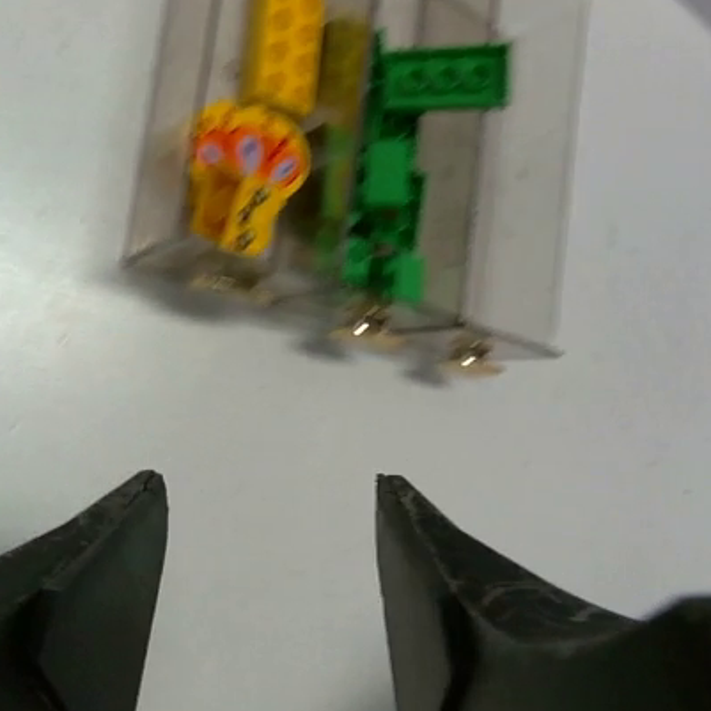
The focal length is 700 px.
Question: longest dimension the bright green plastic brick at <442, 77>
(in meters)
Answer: 0.064 meters, roughly.

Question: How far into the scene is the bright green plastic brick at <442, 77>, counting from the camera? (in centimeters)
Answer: It's roughly 36.2 centimeters from the lens.

